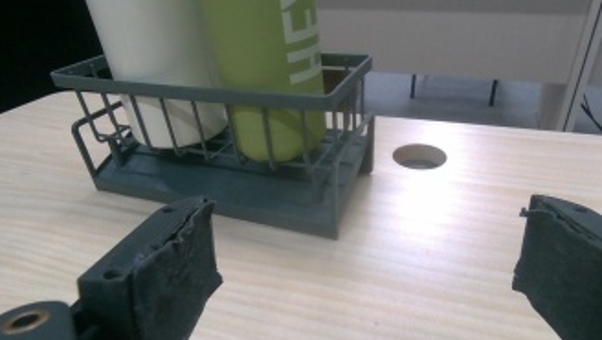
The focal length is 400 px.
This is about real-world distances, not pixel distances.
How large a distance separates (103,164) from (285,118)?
0.190 m

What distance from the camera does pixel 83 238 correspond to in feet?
1.002

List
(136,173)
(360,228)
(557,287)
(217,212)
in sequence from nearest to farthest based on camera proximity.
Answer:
(557,287), (360,228), (217,212), (136,173)

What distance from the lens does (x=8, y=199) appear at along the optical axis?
0.364m

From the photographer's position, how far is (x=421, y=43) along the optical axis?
145.7 cm

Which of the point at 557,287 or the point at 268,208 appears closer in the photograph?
the point at 557,287

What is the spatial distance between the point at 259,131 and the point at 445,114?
186.4 cm

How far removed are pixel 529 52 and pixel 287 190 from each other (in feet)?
4.487

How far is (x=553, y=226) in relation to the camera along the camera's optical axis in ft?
0.274

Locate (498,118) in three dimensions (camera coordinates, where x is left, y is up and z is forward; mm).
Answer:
(-960, 250, 1881)

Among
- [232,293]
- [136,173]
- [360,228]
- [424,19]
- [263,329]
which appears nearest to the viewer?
[263,329]

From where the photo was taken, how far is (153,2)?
26.8 cm

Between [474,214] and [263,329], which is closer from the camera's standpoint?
[263,329]

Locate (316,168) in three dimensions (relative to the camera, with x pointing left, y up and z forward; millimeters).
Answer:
(-11, 1, 279)

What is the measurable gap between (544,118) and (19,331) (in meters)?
1.980

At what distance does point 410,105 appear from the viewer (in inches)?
82.10

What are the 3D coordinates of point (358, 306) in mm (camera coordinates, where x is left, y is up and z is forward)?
(-34, -79, 226)

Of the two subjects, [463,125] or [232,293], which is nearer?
[232,293]

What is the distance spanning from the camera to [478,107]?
2008 mm

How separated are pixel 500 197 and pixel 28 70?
1455 mm

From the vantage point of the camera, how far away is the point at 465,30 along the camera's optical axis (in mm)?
1373

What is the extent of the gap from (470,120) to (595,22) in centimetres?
72.2

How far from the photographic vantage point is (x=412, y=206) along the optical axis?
305 mm
